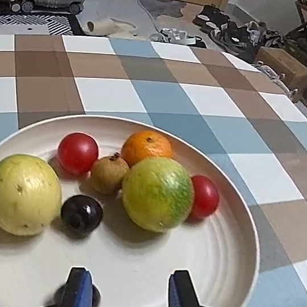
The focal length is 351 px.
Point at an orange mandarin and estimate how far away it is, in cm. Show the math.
Position in the image: (148, 147)
Opposite edges: (121, 151), (169, 141)
Span in pixels = sqrt((169 - 121)^2 + (151 - 141)^2) = 49 px
Actual span: about 4.5 cm
Distance from the camera = focal length * actual span / span in pixels = 351 * 4.5 / 49 = 32.2 cm
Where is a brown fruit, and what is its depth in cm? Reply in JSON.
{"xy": [108, 172], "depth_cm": 29.1}
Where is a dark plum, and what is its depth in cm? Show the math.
Position in the image: (82, 215)
Opposite edges: (72, 232), (90, 196)
Span in pixels = sqrt((90 - 72)^2 + (232 - 196)^2) = 40 px
Actual span: about 3.1 cm
Distance from the camera = focal length * actual span / span in pixels = 351 * 3.1 / 40 = 27.2 cm
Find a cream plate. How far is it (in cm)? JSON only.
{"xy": [130, 254], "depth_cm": 27.4}
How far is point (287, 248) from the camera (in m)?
0.325
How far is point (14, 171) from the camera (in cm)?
22.8
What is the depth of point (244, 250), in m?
0.278
